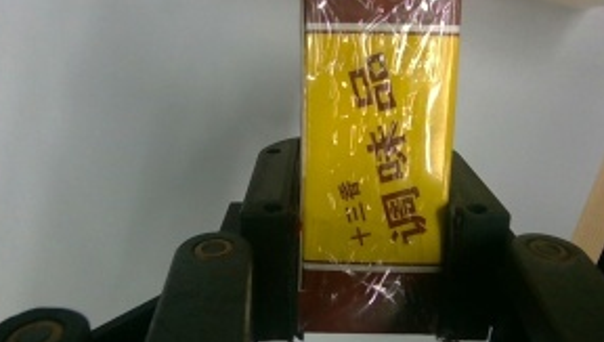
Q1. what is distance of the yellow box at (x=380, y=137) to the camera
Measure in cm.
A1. Around 8.2 cm.

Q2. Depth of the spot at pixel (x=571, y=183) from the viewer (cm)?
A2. Around 25.1 cm.

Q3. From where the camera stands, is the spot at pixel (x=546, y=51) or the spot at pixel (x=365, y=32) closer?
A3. The spot at pixel (x=365, y=32).

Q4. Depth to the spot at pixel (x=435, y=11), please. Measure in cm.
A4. Around 7.9 cm.

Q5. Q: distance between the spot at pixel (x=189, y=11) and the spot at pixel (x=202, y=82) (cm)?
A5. Around 3.7 cm.

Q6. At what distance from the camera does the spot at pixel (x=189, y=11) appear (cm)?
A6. Around 23.8 cm.

